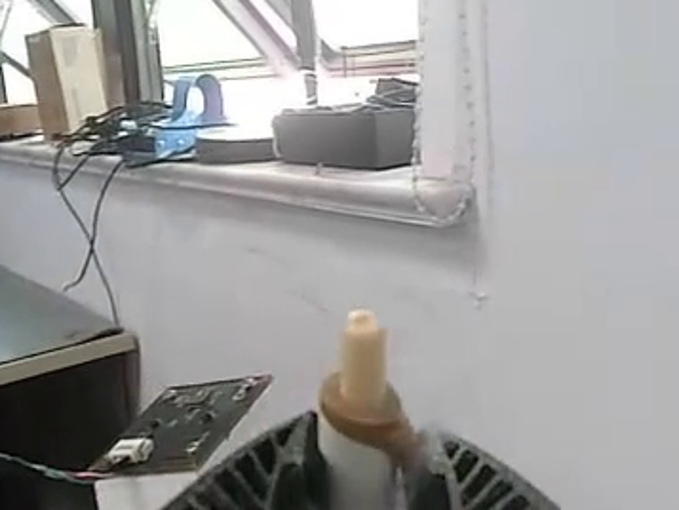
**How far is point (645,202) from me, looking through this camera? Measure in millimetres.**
539 mm

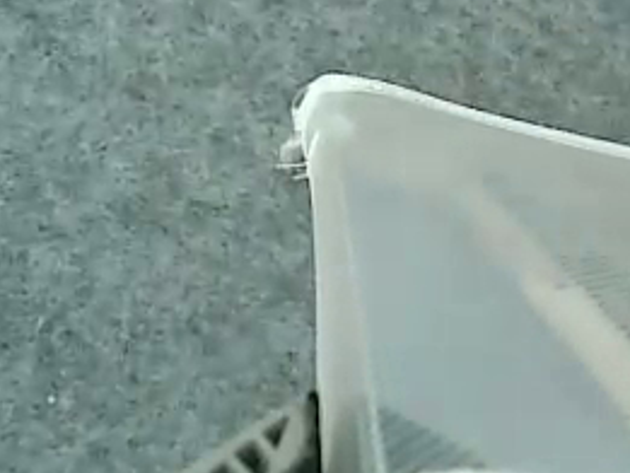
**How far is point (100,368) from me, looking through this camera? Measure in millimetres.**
283 mm

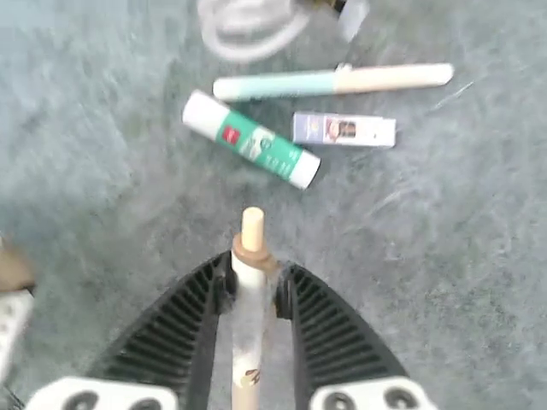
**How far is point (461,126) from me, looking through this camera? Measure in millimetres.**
241 mm

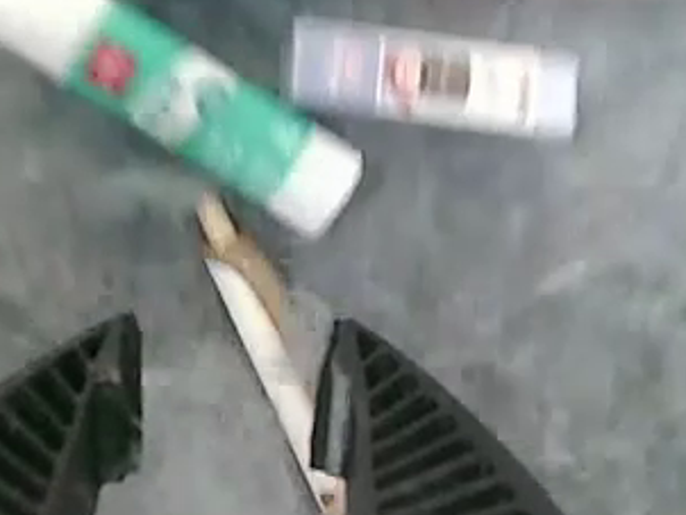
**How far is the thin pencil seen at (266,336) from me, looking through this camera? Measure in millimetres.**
210 mm

